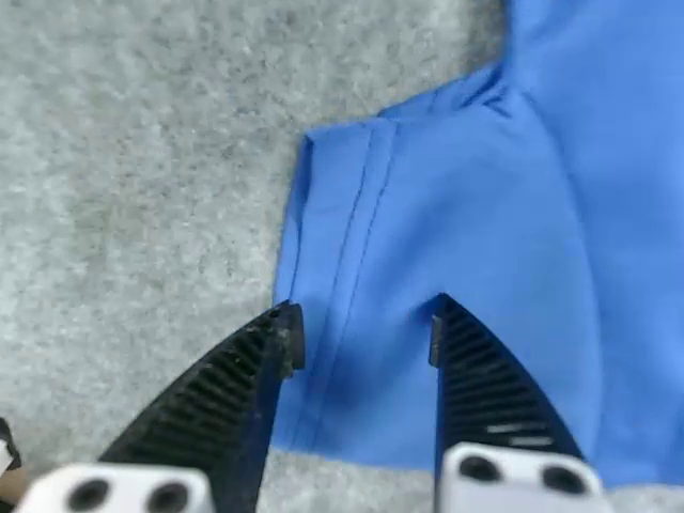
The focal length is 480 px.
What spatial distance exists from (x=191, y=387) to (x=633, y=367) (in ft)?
0.402

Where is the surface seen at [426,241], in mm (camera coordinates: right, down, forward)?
(23, -2, 125)

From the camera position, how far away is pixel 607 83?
0.108 meters

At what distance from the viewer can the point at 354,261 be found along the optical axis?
0.414 feet

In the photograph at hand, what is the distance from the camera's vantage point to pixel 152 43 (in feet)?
0.350

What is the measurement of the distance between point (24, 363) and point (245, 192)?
0.092 m

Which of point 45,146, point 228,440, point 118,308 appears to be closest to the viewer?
point 228,440

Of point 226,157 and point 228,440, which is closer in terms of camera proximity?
point 228,440

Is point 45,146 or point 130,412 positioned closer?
point 45,146

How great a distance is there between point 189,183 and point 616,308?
0.118 m

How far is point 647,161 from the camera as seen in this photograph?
11.5 centimetres

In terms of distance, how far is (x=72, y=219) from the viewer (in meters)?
0.127

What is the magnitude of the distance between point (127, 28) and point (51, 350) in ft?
0.319

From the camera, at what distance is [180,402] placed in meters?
0.093

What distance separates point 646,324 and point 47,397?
181mm

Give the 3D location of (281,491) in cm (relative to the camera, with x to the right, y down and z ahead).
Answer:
(-1.9, 8.6, 17.3)

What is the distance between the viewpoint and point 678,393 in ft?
0.460

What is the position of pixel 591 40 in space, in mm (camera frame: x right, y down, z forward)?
(56, -46, 106)

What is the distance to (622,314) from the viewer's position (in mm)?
134

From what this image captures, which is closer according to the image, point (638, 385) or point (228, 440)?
point (228, 440)

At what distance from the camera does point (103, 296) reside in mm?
138

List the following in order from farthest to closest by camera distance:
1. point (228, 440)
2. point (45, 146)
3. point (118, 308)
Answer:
point (118, 308)
point (45, 146)
point (228, 440)

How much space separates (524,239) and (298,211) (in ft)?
0.193
